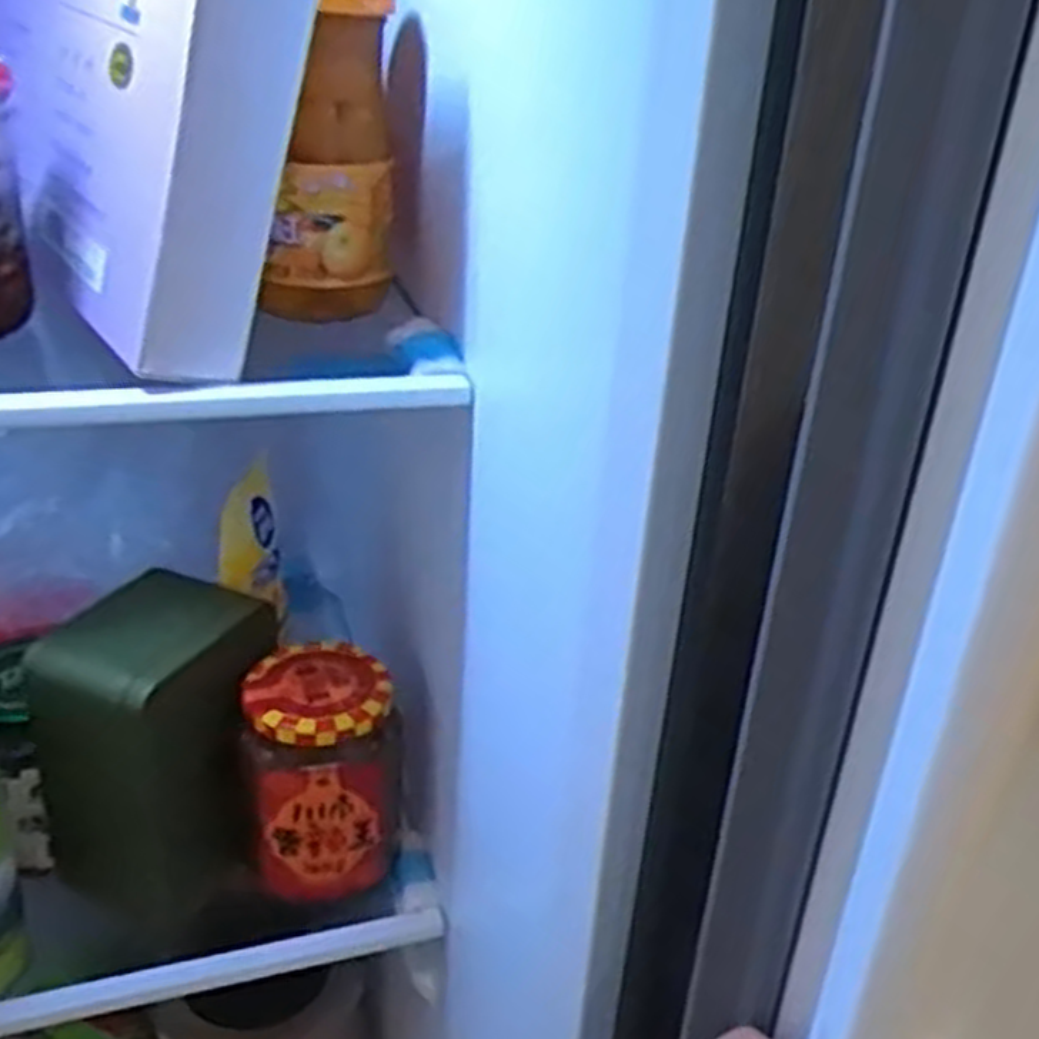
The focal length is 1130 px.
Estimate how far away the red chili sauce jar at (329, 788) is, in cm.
52.6
